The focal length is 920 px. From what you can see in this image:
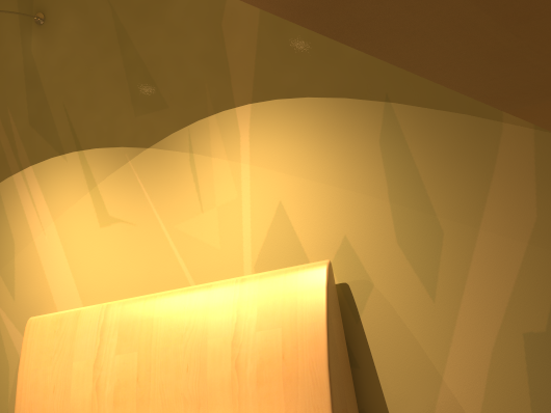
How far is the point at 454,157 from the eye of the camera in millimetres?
2317

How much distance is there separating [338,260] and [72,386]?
855 mm

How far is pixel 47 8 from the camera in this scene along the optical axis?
2920mm

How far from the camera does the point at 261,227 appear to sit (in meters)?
2.58

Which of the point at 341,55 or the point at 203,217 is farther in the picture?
the point at 203,217

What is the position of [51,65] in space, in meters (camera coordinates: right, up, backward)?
(-0.68, 0.43, -2.91)

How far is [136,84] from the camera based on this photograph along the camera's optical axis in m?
2.77

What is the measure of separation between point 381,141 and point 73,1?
1.09 meters

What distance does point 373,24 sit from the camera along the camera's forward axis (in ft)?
1.31

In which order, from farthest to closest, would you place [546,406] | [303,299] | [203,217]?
[203,217], [303,299], [546,406]

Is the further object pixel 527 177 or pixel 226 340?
pixel 226 340

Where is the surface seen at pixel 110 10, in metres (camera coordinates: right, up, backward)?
(-0.48, 0.58, -2.81)

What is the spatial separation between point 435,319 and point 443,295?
66 mm

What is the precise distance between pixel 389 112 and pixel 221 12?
0.59 meters

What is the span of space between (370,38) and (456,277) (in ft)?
6.42

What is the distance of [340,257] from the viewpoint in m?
2.46

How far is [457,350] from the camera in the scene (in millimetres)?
2312

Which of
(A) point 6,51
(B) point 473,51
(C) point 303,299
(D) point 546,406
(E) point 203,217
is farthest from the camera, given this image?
(A) point 6,51

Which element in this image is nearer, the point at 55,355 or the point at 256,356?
the point at 256,356

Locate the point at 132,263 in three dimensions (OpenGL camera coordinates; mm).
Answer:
(-418, -168, -2775)

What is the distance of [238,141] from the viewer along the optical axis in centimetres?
261

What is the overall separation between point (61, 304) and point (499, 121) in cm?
146

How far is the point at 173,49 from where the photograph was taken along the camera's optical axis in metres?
2.71
